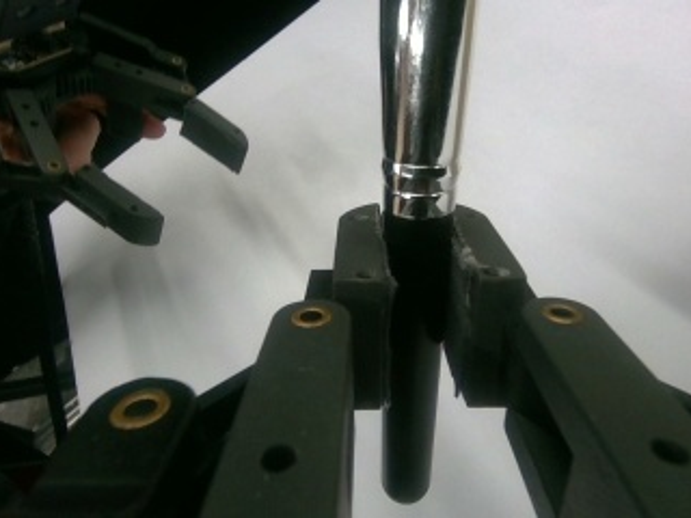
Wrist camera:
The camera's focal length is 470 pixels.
### Find the distance between the matte black handle @ (411, 413) and the camera.
4.1 inches

### Say the depth of the bright chrome ferrule @ (426, 98).
3.1 inches

### Check whether the distance from the camera to pixel (668, 279) exceeds 10 inches. (Y/N)
N

### I want to know how far pixel (519, 223) is from the camera.
8.7 inches

